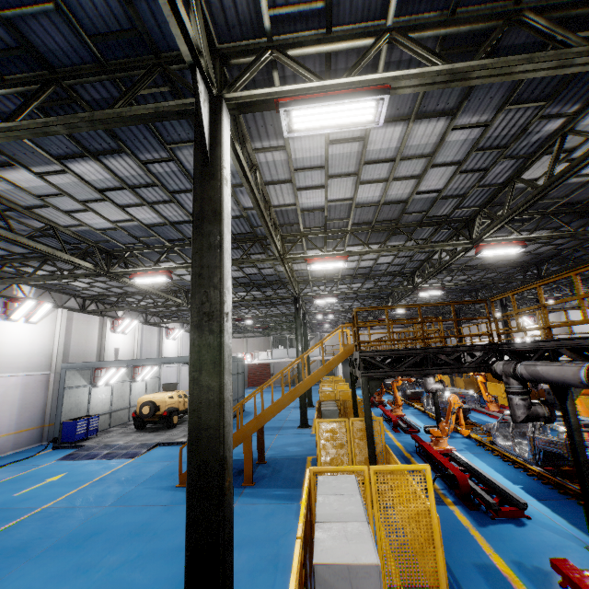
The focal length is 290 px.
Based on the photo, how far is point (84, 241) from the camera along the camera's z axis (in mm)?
11570

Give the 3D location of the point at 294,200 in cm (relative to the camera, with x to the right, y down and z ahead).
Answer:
(-2, -312, 973)

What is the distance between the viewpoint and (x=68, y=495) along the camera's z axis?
9891 millimetres

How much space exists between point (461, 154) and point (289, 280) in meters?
9.11

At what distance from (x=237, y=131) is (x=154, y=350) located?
1093 inches

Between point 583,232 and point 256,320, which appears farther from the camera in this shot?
point 256,320

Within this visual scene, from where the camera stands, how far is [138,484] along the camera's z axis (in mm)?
10500

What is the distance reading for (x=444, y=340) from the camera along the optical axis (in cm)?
1260

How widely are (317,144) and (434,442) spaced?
11.4 m

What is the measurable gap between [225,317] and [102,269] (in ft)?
36.8

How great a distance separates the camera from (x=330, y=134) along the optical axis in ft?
22.8

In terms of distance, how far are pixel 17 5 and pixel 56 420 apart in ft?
61.3

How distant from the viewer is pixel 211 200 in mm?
4094

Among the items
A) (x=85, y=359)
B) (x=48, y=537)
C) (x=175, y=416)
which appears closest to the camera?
(x=48, y=537)

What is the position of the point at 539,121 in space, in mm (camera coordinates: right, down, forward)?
(5761, -4053, 6918)

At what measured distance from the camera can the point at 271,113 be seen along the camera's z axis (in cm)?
627

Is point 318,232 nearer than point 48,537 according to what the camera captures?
No

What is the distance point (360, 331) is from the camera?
48406mm

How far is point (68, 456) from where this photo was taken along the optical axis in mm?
14312

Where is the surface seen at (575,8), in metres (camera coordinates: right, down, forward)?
(4.31, -4.38, 4.51)

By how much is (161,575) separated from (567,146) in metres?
13.9

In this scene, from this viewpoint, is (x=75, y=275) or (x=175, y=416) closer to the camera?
(x=75, y=275)

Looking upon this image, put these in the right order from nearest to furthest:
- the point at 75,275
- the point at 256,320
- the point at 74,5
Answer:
1. the point at 74,5
2. the point at 75,275
3. the point at 256,320
